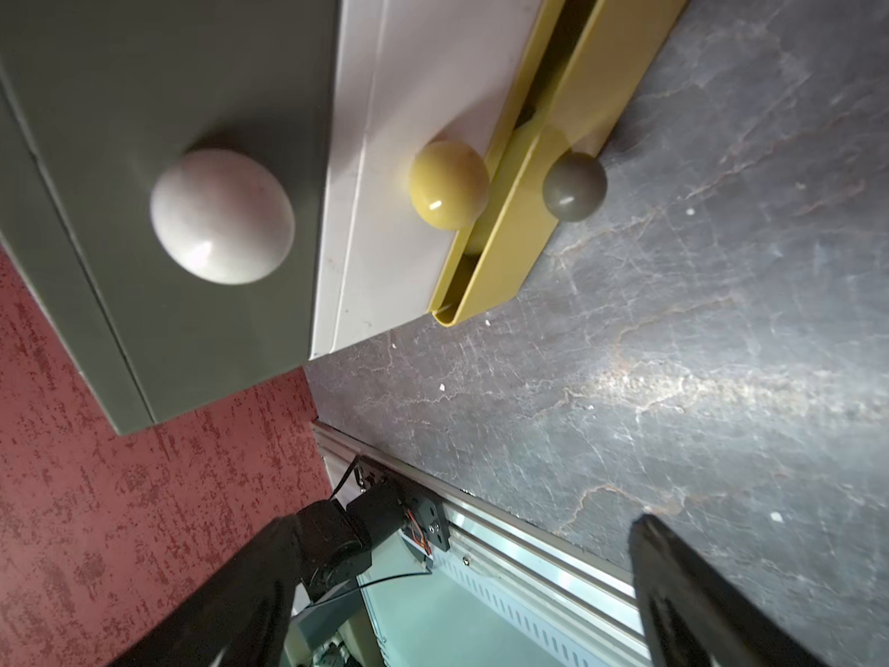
Query: If a background remover erased everything farther away than the nearer of the round knob at column 221, row 214 and the grey knob at column 577, row 184, would the round knob at column 221, row 214 survive?
Result: Yes.
Query: If this photo were printed on thin paper and held up to a light, would the round knob at column 221, row 214 look to the left or right of the grey knob at column 577, row 184 when seen from the back?
Result: Right.
Query: If a hand at the photo's centre reaches for the round knob at column 221, row 214, does it go right or left?
Result: Left.
Query: Assuming the round knob at column 221, row 214 and the grey knob at column 577, row 184 were identical in real size, which would cover fewer pixels, the grey knob at column 577, row 184 or the round knob at column 221, row 214?
Result: The grey knob.
